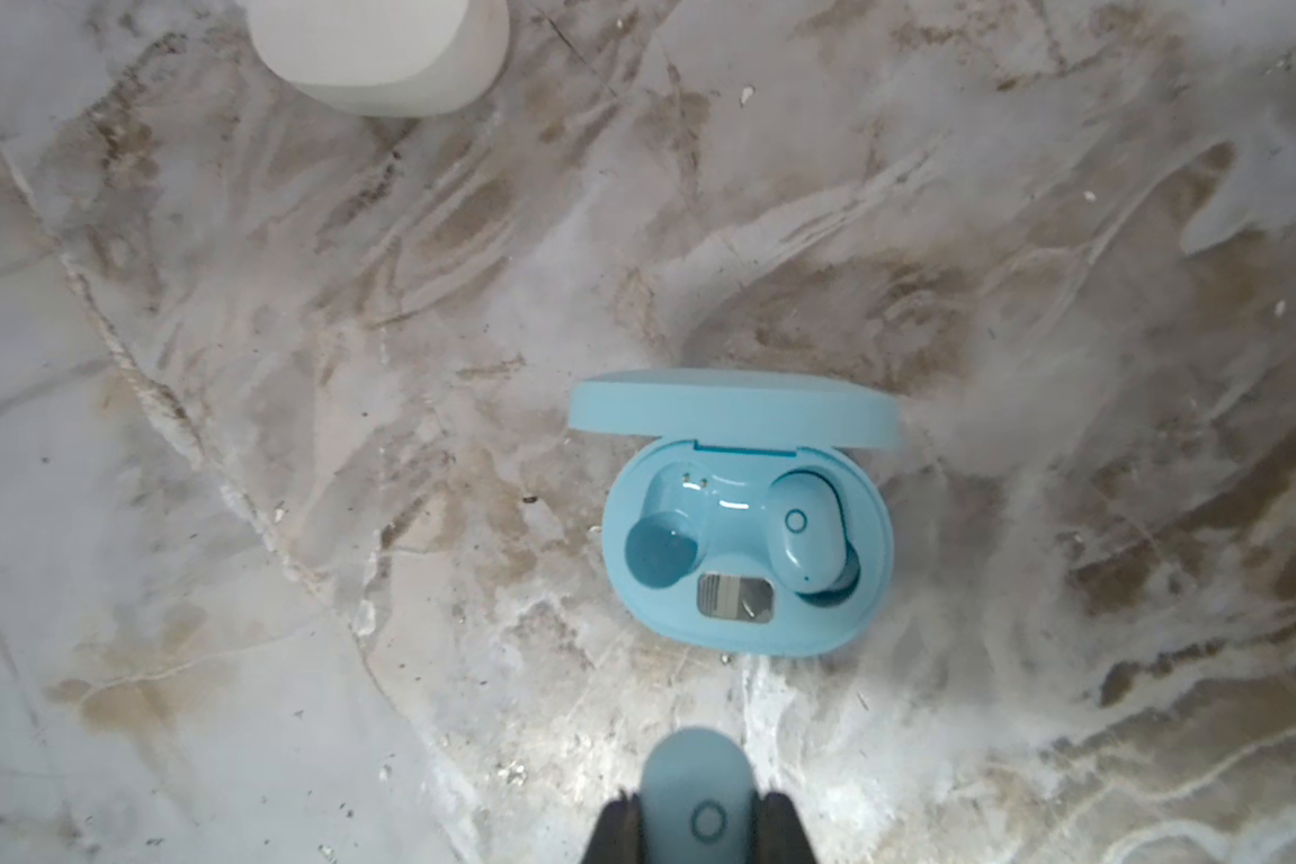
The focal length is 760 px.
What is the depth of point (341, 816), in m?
0.191
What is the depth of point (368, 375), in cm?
19.4
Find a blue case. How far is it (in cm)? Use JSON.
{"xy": [738, 644], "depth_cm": 15.1}
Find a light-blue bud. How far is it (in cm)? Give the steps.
Location: (693, 861)
Edge pixels: (642, 834), (751, 834)
Span in the image = 751 - 642 = 109 px
Actual span: about 1.2 cm
Distance from the camera = focal length * actual span / span in the image = 760 * 1.2 / 109 = 8.4 cm
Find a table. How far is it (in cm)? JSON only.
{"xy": [1272, 264], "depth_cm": 14.7}
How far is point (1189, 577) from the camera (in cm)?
14.8
